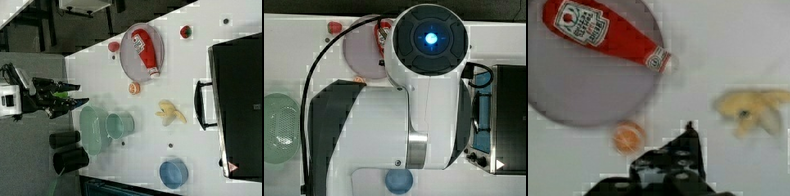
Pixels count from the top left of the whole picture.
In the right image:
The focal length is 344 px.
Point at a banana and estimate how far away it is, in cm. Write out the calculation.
Location: (755, 108)
Edges: (755, 89), (755, 128)
Apparent span = 128 - 89 = 39 px
True span ≈ 6.4 cm
Depth = focal length * true span / apparent span = 344 * 6.4 / 39 = 56.5 cm
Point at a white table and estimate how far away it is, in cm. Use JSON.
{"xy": [785, 21], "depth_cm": 56.8}
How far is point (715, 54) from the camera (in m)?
0.567
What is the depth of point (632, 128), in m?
0.563
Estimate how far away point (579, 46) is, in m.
0.568
